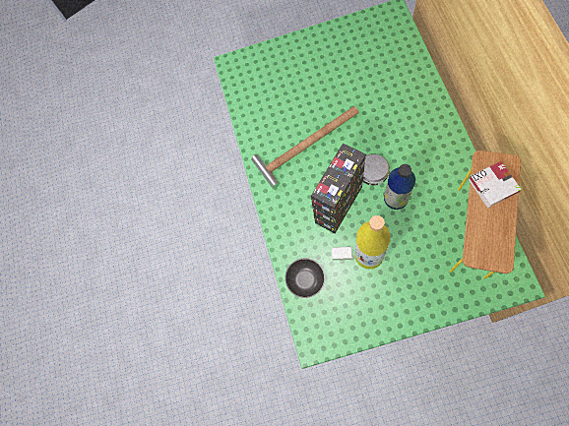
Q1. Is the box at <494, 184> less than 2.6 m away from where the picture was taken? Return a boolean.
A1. true

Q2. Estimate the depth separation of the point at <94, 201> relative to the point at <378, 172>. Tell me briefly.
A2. 0.85 m.

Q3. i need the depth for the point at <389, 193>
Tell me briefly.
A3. The depth is 1.30 m.

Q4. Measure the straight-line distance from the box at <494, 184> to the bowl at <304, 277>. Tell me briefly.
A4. Looks like 0.52 m.

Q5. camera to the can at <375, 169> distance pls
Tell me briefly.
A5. 1.39 m from the camera.

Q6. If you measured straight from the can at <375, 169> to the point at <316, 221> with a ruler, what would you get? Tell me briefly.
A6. It's about 0.22 m.

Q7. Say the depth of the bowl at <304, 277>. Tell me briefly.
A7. The bowl at <304, 277> sits about 1.35 m away.

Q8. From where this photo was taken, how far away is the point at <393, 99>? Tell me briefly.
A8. It's 1.48 m away.

